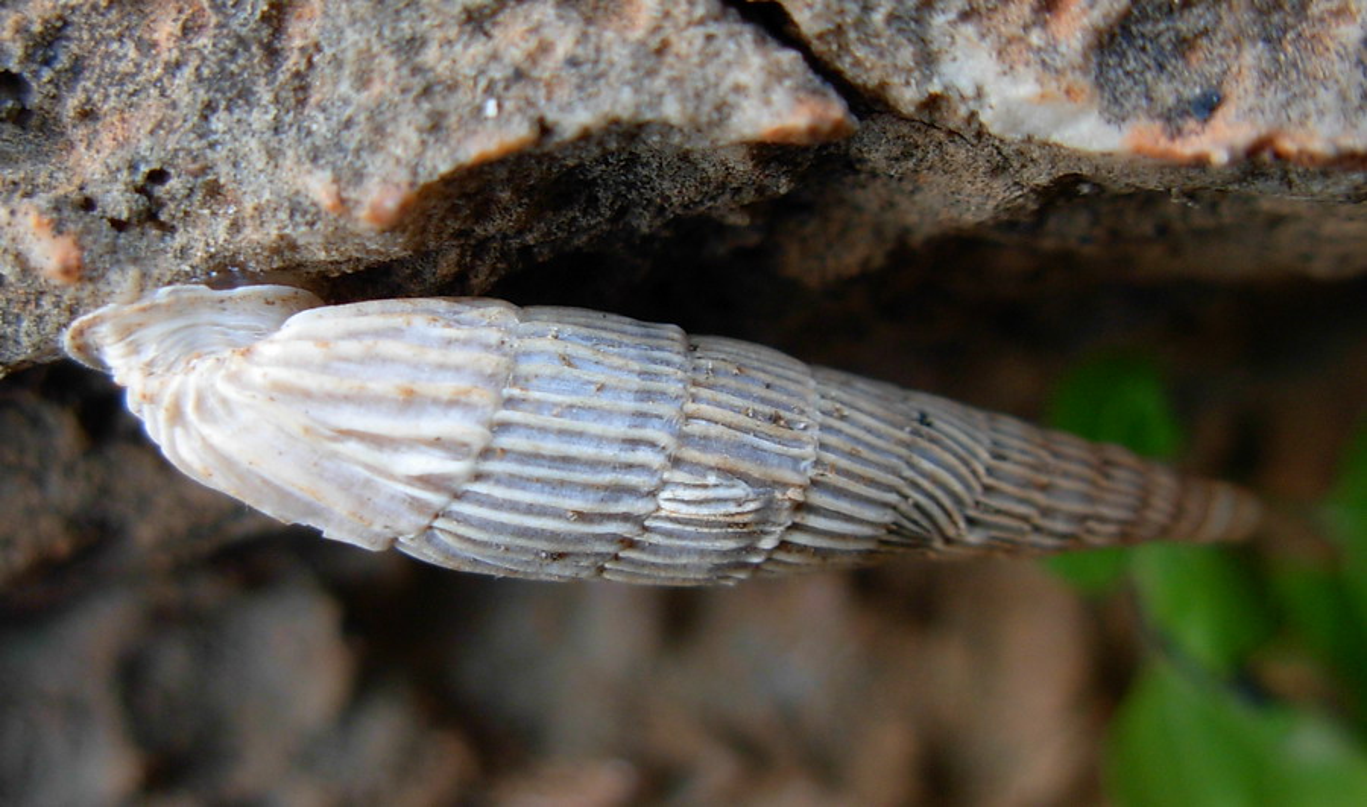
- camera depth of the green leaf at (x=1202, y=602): 0.030 m
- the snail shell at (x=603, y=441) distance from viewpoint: 0.019 m
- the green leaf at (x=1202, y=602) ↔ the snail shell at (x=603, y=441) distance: 0.017 m
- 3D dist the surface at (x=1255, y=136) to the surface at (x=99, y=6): 0.016 m
